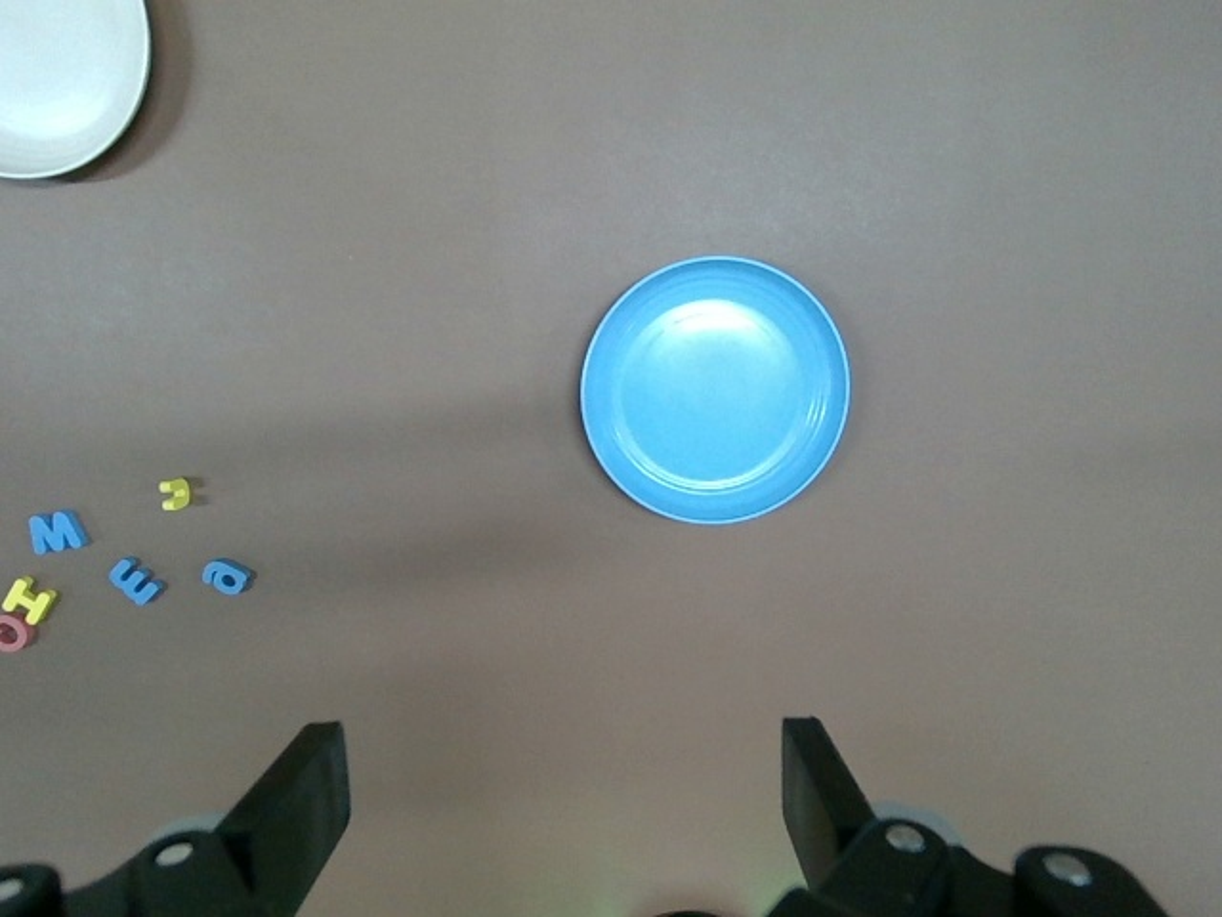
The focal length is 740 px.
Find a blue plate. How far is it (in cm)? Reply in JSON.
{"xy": [715, 377], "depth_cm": 55.9}
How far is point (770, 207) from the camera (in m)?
0.536
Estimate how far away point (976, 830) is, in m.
0.648
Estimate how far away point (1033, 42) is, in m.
0.511
